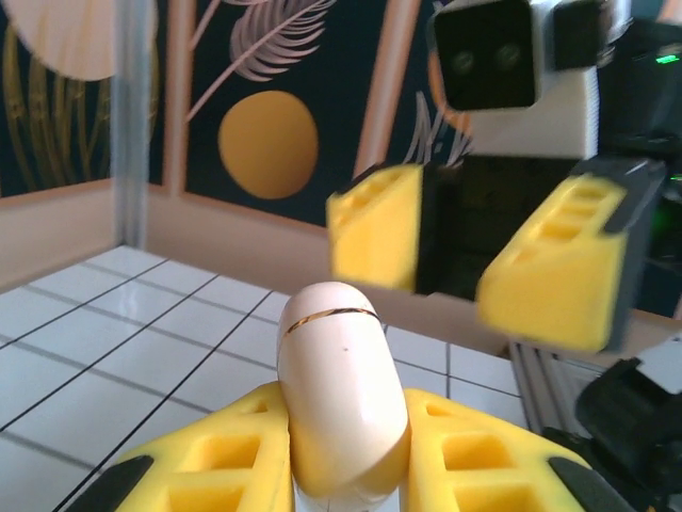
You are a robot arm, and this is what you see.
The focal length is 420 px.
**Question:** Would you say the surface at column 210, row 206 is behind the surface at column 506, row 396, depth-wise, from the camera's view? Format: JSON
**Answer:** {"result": true}

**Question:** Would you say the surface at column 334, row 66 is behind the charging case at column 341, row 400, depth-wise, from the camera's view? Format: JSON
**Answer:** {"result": true}

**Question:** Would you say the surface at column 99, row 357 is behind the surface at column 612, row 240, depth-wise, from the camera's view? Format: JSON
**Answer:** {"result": true}

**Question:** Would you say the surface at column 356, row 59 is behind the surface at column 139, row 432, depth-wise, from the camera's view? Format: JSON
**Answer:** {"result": true}

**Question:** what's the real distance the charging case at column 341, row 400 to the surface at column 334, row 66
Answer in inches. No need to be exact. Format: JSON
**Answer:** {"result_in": 26}

